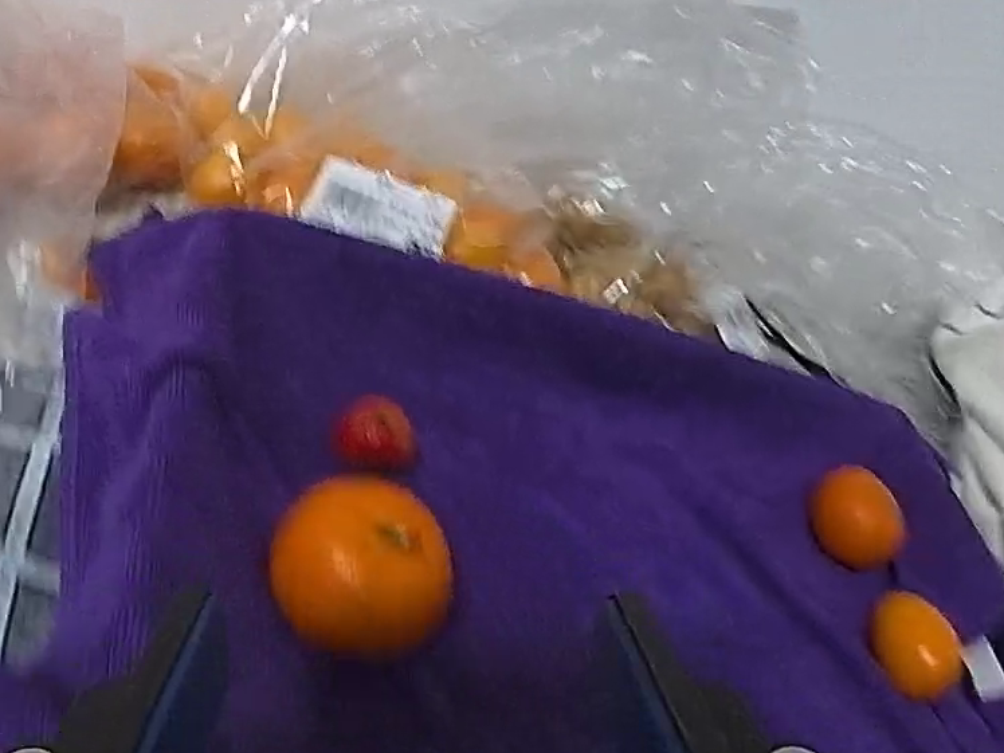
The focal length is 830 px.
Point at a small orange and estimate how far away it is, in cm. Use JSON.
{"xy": [360, 565], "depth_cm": 17.7}
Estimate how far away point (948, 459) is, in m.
0.409
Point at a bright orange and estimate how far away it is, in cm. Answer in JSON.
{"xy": [861, 529], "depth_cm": 28.5}
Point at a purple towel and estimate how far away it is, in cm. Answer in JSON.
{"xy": [599, 450], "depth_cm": 29.5}
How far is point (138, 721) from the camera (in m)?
0.081
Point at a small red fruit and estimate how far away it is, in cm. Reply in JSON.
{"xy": [375, 438], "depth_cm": 23.4}
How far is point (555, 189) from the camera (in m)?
0.377
